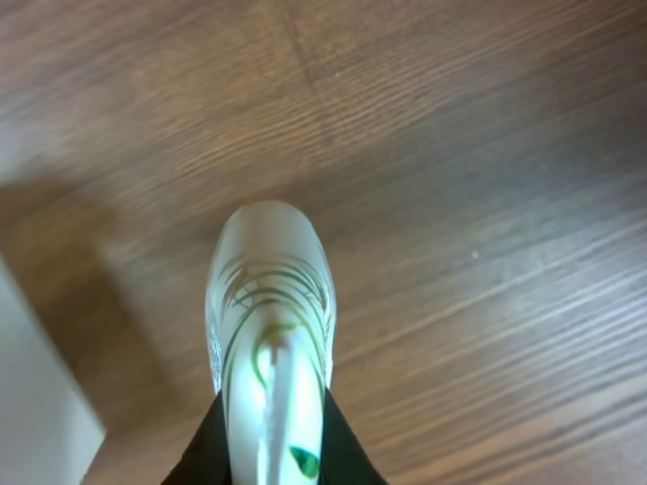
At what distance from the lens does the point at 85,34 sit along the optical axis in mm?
234

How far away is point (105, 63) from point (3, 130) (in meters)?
0.07

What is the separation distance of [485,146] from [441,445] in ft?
0.69

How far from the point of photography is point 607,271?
1.000ft

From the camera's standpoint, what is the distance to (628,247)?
0.30 metres

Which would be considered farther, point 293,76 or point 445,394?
point 445,394

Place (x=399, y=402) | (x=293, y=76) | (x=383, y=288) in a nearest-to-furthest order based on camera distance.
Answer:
(x=293, y=76) → (x=383, y=288) → (x=399, y=402)

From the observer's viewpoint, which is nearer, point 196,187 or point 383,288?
point 196,187

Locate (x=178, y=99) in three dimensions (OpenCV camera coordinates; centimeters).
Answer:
(-8.5, -8.4, 24.8)

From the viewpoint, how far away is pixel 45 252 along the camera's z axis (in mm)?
258

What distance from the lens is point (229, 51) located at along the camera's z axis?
0.806ft

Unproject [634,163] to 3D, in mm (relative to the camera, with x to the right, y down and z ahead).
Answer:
(194, -50, 290)

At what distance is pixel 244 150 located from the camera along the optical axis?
259mm

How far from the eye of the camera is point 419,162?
27.3 cm

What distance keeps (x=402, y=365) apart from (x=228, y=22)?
9.55 inches

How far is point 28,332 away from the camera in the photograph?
25.8cm

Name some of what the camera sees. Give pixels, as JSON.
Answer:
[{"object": "tube", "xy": [268, 297]}]

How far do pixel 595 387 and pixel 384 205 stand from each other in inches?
8.05
